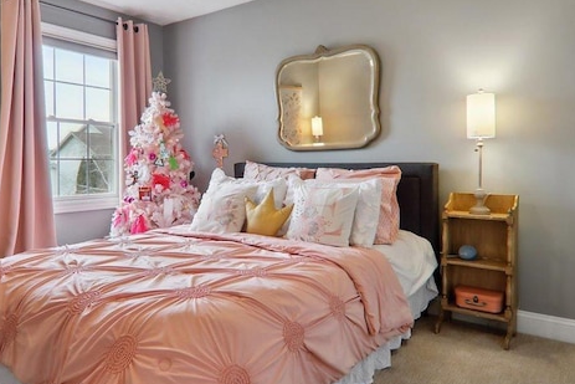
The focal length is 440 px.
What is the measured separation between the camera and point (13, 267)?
2.07m

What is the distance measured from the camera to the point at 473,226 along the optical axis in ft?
9.94

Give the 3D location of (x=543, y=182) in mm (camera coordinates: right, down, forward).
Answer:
(1608, -68, 2862)

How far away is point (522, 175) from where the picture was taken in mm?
2923

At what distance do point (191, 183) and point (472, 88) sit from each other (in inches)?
114

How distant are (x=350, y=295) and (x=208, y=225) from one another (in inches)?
49.9

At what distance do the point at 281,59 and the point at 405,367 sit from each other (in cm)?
270

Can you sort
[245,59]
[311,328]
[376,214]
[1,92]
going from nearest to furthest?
[311,328], [376,214], [1,92], [245,59]

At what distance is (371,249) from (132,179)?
98.2 inches

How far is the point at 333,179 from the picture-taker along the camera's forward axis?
10.6 ft

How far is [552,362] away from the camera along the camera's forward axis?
100 inches

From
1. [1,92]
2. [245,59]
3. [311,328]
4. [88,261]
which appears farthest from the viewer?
[245,59]

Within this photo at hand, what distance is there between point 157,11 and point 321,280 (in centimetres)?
354

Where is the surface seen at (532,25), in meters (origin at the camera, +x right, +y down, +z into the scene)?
(1.55, -1.06, 2.82)

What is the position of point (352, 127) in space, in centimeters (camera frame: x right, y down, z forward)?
(52, -52, 354)

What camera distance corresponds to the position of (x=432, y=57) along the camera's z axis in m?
3.19

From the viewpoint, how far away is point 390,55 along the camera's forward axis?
132 inches

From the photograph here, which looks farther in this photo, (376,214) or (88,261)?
(376,214)

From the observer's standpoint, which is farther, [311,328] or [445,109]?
[445,109]

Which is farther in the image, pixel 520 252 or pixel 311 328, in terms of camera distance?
pixel 520 252

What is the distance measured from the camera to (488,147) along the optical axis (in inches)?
119

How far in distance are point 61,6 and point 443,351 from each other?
13.4 feet

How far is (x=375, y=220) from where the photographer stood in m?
2.73
